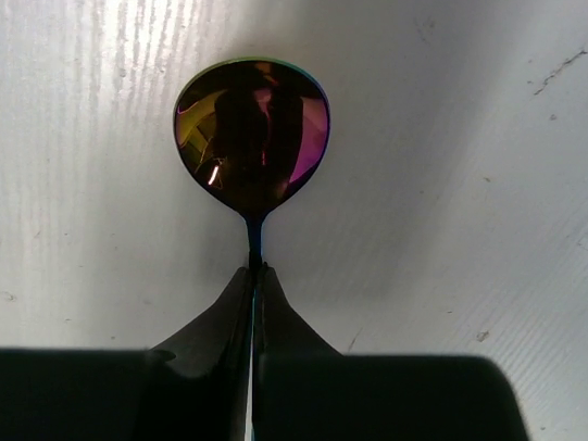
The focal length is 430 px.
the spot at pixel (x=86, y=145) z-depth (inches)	5
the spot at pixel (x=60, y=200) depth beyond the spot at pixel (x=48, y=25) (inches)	1
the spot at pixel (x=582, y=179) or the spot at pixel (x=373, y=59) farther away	spot at pixel (x=582, y=179)
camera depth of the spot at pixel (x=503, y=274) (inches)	6
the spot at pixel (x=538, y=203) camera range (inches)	6
